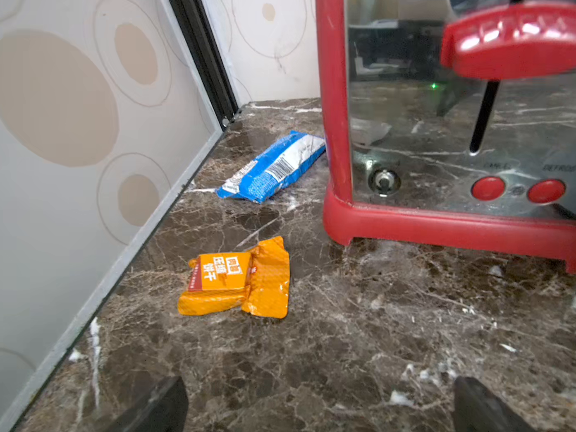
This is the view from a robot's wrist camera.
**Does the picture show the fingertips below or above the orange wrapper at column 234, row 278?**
below

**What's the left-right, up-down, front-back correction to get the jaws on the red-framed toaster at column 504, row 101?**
83 mm to the right; 81 mm up; 73 mm forward

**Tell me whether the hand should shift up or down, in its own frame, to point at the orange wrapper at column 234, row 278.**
down

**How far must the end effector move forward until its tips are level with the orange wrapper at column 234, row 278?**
~100 mm

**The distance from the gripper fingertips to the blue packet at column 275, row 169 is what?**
~210 mm

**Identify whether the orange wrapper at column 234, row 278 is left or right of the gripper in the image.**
left

